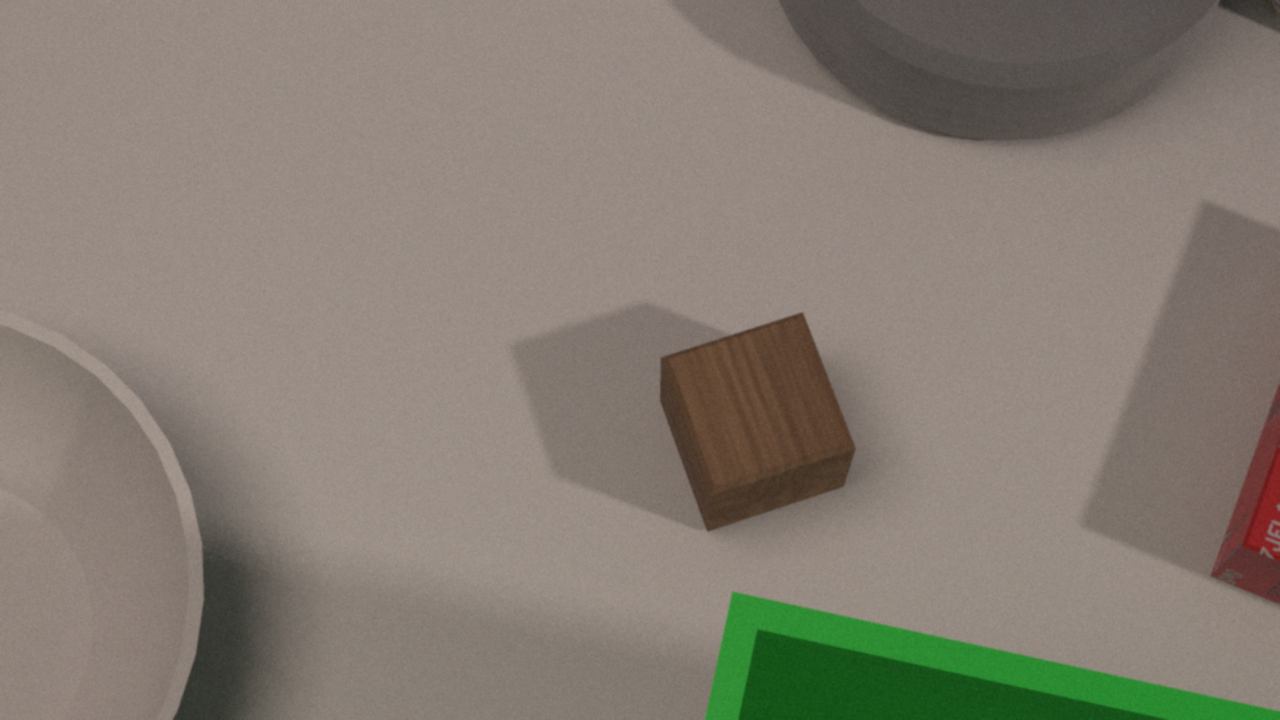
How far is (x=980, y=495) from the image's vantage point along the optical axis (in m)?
0.479

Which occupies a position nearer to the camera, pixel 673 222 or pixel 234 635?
pixel 234 635

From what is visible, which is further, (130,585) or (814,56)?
(814,56)

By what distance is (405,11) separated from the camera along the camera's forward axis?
1.704ft

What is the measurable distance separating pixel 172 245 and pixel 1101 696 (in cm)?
27.7

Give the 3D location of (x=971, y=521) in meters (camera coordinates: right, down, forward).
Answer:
(0.073, 0.036, 0.477)

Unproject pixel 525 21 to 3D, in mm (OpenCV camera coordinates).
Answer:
(-27, -81, 518)

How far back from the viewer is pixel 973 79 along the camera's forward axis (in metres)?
0.478

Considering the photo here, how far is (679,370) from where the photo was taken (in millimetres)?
455

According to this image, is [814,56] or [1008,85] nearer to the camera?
[1008,85]

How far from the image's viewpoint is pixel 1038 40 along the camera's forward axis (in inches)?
18.78

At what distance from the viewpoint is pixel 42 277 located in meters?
0.497

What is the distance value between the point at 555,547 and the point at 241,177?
116 millimetres

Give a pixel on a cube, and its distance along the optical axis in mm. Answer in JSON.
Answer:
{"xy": [755, 421], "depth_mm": 451}

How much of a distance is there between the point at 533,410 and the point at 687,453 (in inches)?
1.63

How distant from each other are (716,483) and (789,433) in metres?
0.019

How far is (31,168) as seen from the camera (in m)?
0.506

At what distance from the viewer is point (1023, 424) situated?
48.5 cm
